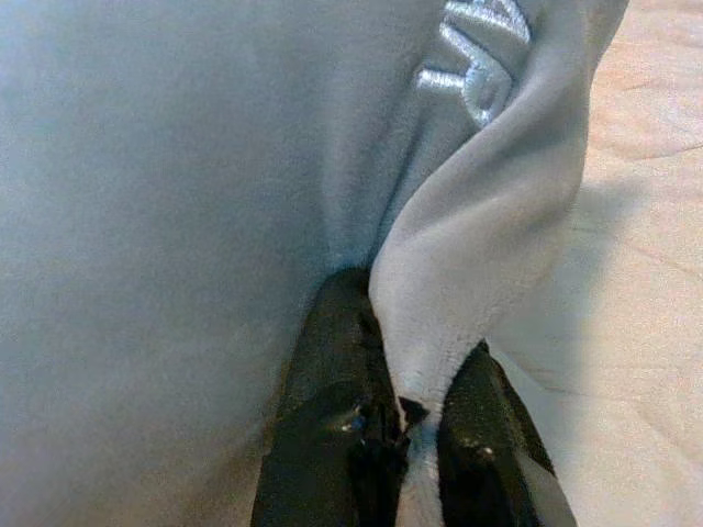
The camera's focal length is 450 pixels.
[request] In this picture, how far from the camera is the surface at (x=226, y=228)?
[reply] 7.9 cm.
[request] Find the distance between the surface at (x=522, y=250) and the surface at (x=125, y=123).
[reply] 7.1 cm.
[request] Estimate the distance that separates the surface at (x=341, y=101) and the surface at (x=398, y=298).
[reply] 4.0 cm.
